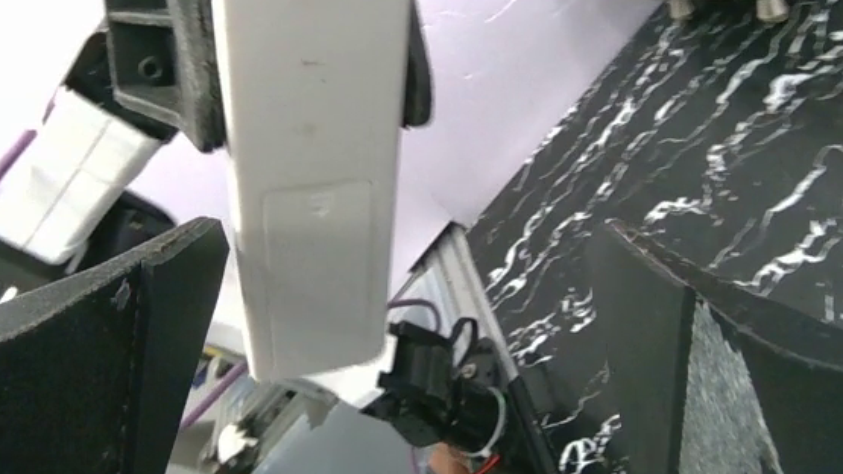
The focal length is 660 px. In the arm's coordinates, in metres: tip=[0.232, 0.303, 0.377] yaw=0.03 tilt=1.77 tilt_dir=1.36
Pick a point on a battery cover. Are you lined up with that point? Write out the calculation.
Battery cover: pixel (316, 254)
Going straight down, the gripper lands at: (402, 231)
Gap right in the picture: about -0.014 m
Gap up in the picture: about -0.006 m
Picture right, in the arm's axes = (cos(yaw), sin(yaw)) = (cos(0.03), sin(0.03)) = (1.000, 0.030)
Picture up, in the arm's axes = (-sin(yaw), cos(yaw)) = (-0.030, 1.000)
Move = gap right * picture right + gap up * picture up = -0.014 * (1.000, 0.030) + (-0.006) * (-0.030, 1.000) = (-0.014, -0.006) m
Goal = tip + move = (0.232, 0.303) + (-0.014, -0.006) = (0.218, 0.297) m
Distance to move = sqrt((-0.014)^2 + (-0.006)^2) = 0.015 m
Lined up (within 0.02 m)? 0.015 < 0.02, so yes
